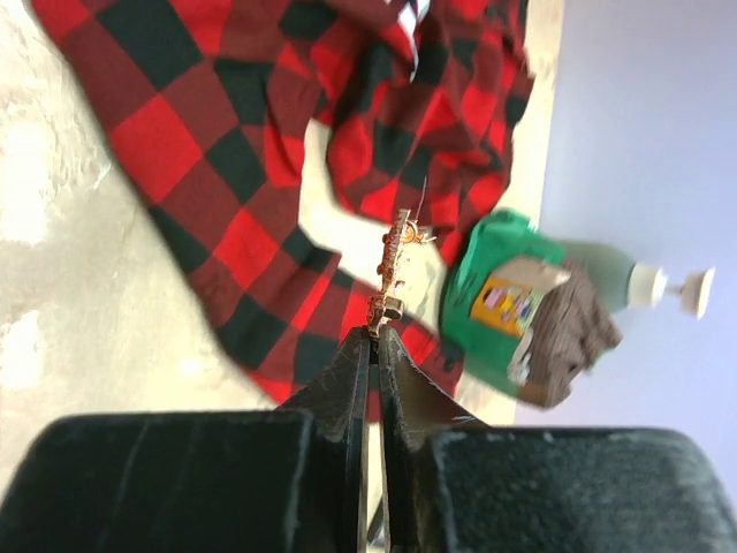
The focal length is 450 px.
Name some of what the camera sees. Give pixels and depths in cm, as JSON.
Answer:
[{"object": "brooch", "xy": [392, 267], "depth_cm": 12.8}, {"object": "plaid sleeve", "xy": [173, 127], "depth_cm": 23.0}]

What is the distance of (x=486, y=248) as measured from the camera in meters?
0.453

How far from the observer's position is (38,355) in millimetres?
214

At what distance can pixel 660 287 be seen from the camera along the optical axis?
1.539ft

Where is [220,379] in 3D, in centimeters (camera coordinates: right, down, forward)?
(-10.1, 6.1, 28.9)

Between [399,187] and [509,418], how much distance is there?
0.422 meters

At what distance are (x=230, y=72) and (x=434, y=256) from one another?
10.18 inches

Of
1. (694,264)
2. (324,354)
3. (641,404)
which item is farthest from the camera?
(641,404)

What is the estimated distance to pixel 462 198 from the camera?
46.4 cm

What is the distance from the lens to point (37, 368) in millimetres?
214

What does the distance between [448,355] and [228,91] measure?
0.294 meters

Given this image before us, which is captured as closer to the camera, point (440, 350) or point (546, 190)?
point (440, 350)

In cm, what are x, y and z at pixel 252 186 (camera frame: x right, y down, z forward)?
(-7.7, -6.0, 27.9)

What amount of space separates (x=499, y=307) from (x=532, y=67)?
32.5 cm

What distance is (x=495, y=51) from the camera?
414 mm

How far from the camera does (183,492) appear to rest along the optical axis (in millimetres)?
30

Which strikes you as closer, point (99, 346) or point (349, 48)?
point (99, 346)

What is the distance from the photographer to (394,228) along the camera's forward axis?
5.01 inches
